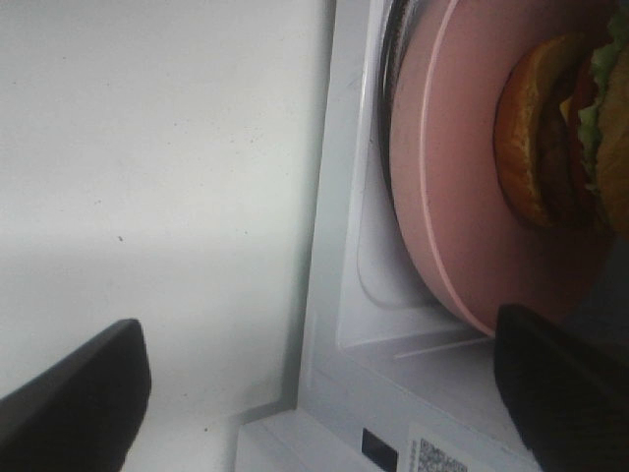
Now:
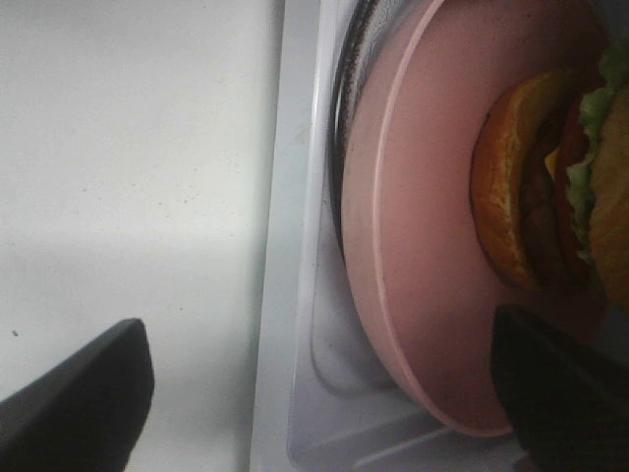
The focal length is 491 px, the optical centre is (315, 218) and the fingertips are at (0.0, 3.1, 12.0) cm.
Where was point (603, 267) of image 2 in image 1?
[608, 196]
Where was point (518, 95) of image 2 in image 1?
[538, 54]
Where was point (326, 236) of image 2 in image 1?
[372, 171]
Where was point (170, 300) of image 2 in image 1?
[237, 224]
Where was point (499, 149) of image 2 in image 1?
[521, 99]
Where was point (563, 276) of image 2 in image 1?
[573, 210]
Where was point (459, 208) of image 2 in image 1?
[485, 156]
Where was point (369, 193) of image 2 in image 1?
[416, 124]
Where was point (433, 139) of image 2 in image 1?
[464, 91]
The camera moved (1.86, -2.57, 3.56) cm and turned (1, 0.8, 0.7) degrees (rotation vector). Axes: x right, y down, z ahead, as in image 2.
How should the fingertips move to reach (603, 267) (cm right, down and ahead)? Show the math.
Same point in image 1: (608, 196)
Lens distortion: small
Without the rotation = (608, 196) rotated by (-1, -0.8, -0.7) degrees = (598, 201)
Parallax in y = 201 - 267 = -66 px
Pixels from centre = 201 - 218 = -17 px
Depth = (focal length * move down - pixels from centre * move ahead) / parallax = (491 * (-2.57) - (-17) * 3.56) / (-66) = (-1261.87 - (-60.52)) / (-66) = -1201.35 / (-66) = 18.2 cm
Right of the camera = (x - centre x) * depth / focal length = (603 - 315) * 18.2 / 491 = 10.7 cm
Down from the camera = (y - centre y) * depth / focal length = (267 - 218) * 18.2 / 491 = 1.8 cm
Offset = (right, down, depth) - fingertips = (10.7, 1.8, 18.2) - (0.0, 3.1, 12.0) = (10.7, -1.3, 6.2) cm
Between the fingers? no
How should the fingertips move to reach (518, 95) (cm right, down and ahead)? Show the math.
Same point in image 1: (538, 54)
Lens distortion: small
Without the rotation = (538, 54) rotated by (-1, -0.8, -0.7) degrees = (527, 62)
Parallax in y = 62 - 95 = -33 px
Pixels from centre = 62 - 218 = -156 px
Depth = (focal length * move down - pixels from centre * move ahead) / parallax = (491 * (-2.57) - (-156) * 3.56) / (-33) = (-1261.87 - (-555.36)) / (-33) = -706.51 / (-33) = 21.4 cm
Right of the camera = (x - centre x) * depth / focal length = (518 - 315) * 21.4 / 491 = 8.8 cm
Down from the camera = (y - centre y) * depth / focal length = (95 - 218) * 21.4 / 491 = -5.4 cm
Offset = (right, down, depth) - fingertips = (8.8, -5.4, 21.4) - (0.0, 3.1, 12.0) = (8.8, -8.5, 9.4) cm
Between the fingers? no
